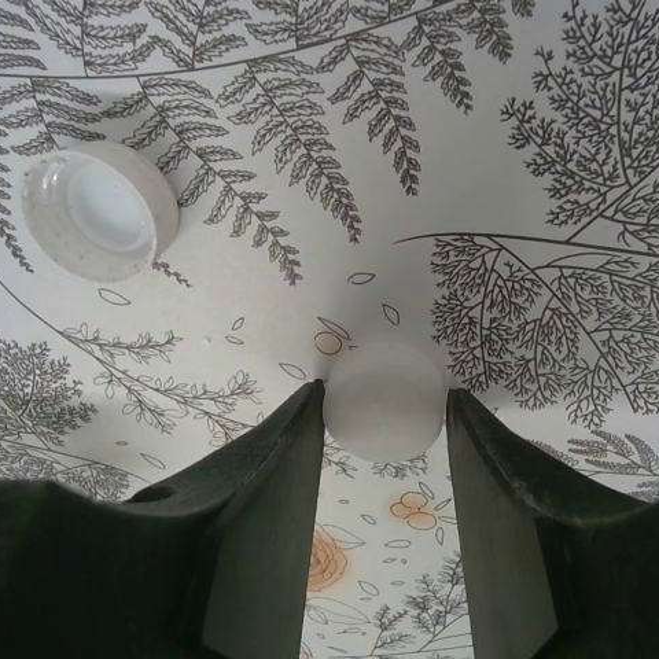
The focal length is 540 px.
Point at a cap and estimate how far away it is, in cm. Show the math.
Pixel: (386, 391)
Opposite edges: (385, 341), (385, 461)
Span in the image = 461 - 341 = 120 px
Real span: about 3.3 cm
Depth = focal length * real span / span in the image = 540 * 3.3 / 120 = 14.8 cm
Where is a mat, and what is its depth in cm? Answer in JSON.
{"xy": [608, 207], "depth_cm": 12.0}
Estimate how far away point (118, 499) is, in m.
0.18
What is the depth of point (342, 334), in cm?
14.3
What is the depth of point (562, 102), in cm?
11.0
